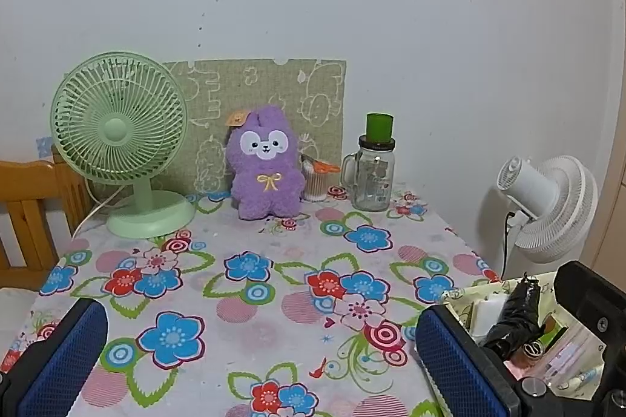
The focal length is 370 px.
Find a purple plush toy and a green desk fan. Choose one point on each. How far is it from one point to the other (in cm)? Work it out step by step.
Purple plush toy: pixel (263, 153), depth: about 69.6 cm
Green desk fan: pixel (119, 118), depth: about 51.2 cm
Difference in the image plane: about 21.5 cm
Depth difference = 69.6 - 51.2 = 18.4 cm
Straight-line distance = sqrt(difference in the image plane^2 + depth difference^2) = sqrt(21.5^2 + 18.4^2) = 28.3 cm
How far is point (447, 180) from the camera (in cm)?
88.1
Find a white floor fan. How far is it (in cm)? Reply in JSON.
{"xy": [553, 194], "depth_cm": 70.7}
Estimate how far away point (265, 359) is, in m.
0.39
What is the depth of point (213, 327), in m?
0.44
